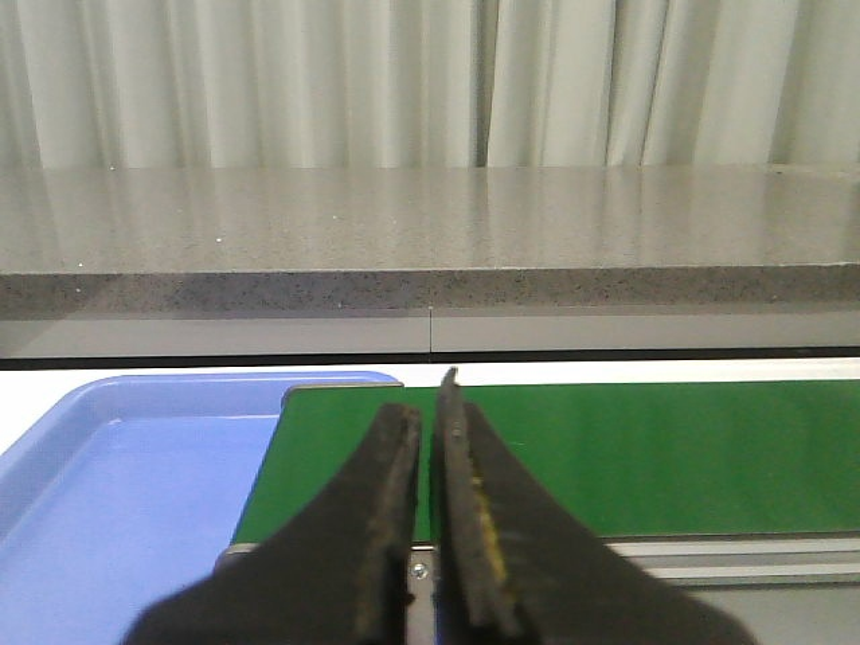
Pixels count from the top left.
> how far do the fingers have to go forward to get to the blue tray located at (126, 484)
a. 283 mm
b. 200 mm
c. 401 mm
a.
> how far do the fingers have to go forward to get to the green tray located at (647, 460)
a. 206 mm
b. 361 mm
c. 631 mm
a.
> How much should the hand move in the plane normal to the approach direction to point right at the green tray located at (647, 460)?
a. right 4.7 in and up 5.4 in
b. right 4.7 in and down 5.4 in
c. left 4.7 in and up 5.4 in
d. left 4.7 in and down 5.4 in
b.
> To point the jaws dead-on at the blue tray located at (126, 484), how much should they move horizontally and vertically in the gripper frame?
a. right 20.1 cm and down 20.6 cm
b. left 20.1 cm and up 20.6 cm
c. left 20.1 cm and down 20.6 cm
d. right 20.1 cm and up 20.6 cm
c.
